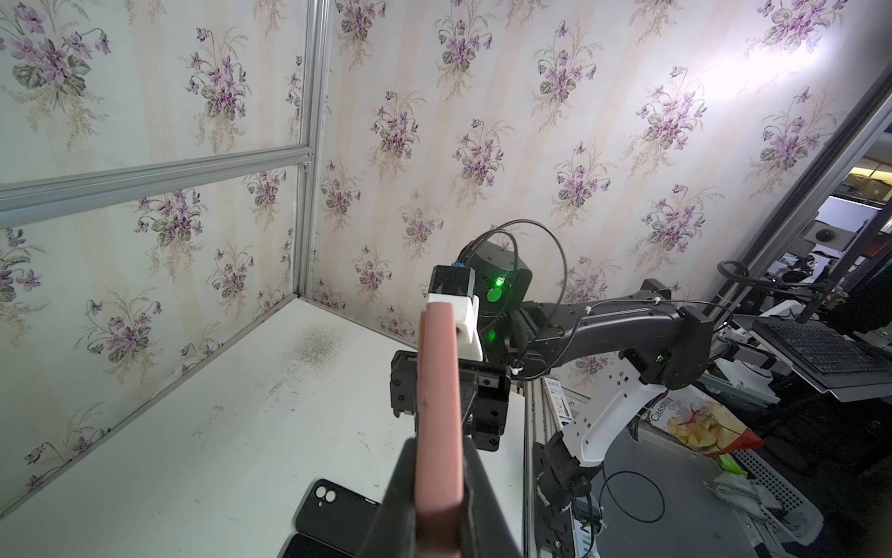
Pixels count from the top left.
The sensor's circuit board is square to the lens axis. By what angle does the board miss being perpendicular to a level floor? 28 deg.
